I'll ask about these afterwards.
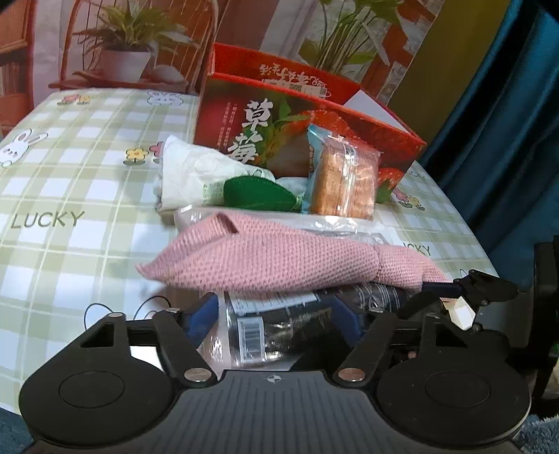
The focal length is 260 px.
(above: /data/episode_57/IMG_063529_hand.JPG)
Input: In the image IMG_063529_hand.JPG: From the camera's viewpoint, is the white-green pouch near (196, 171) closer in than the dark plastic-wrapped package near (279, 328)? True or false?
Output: false
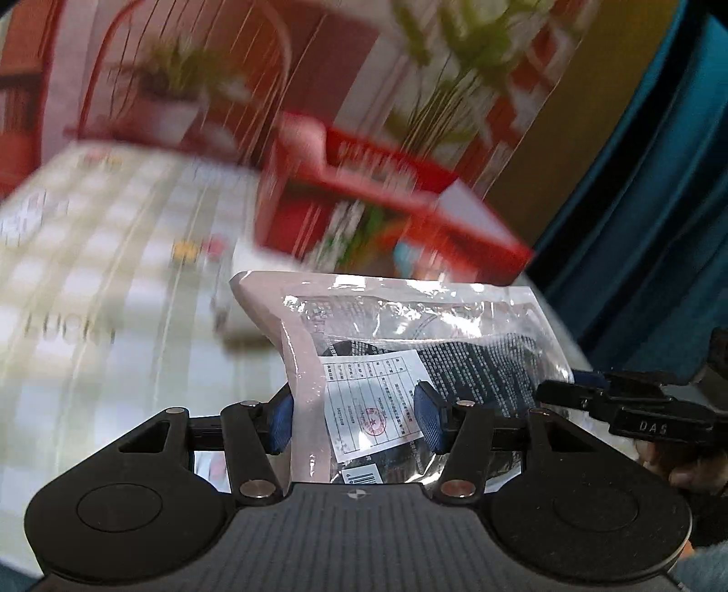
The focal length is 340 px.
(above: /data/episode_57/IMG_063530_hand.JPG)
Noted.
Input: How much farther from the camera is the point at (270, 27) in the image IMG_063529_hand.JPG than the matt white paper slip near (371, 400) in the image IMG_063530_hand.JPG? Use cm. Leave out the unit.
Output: 32
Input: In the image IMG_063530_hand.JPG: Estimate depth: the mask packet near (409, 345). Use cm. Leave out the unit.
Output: 18
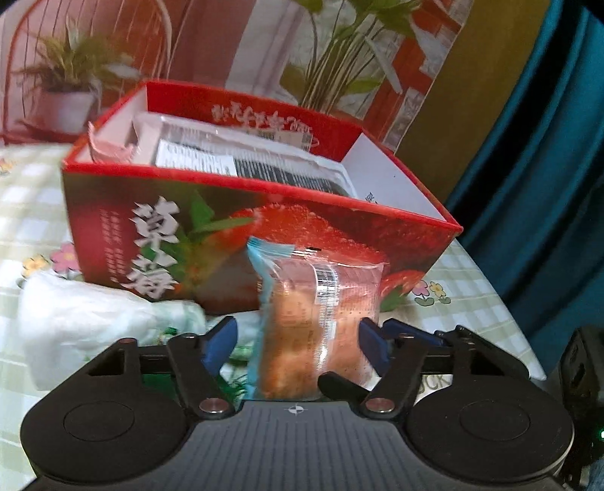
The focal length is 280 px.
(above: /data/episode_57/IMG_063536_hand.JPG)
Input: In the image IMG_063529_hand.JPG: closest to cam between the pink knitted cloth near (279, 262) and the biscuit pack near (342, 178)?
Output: pink knitted cloth
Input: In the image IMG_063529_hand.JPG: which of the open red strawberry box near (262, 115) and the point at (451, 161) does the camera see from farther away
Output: point at (451, 161)
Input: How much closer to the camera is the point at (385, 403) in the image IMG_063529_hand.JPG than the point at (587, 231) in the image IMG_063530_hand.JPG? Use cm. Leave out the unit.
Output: 68
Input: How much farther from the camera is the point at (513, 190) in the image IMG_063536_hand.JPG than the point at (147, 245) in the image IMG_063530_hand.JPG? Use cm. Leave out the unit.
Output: 18
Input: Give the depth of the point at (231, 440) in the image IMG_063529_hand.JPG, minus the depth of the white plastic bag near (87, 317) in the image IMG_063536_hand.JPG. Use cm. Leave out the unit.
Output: -9
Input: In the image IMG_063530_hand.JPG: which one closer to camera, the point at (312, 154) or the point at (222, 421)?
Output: point at (222, 421)
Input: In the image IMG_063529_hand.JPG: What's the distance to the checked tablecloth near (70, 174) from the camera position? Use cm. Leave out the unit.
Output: 23
